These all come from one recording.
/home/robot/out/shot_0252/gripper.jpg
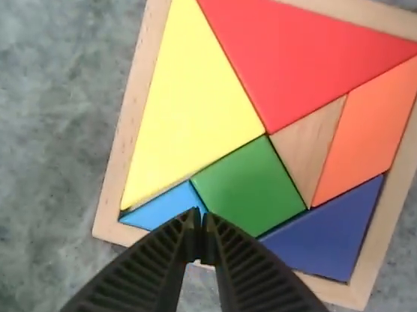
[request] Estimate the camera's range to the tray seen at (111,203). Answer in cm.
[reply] 15.5
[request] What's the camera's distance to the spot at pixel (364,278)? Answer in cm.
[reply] 14.9
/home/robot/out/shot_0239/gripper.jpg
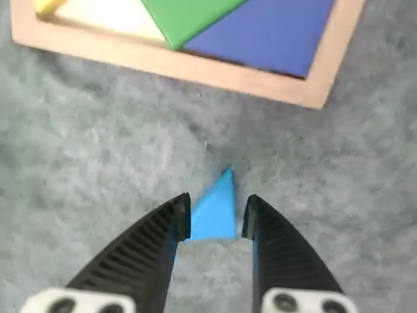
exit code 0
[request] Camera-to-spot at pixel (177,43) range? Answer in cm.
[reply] 11.2
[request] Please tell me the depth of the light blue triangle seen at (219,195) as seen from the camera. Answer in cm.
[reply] 14.1
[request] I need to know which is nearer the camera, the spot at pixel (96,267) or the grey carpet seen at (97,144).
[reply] spot at pixel (96,267)
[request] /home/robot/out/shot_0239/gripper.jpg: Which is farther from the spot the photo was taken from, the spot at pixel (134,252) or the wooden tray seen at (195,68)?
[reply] wooden tray seen at (195,68)
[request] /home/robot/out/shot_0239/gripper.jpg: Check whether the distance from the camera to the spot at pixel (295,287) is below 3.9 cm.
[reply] No
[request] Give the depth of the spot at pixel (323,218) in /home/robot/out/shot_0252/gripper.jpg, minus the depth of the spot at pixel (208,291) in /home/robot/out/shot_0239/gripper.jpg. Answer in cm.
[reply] -2.7
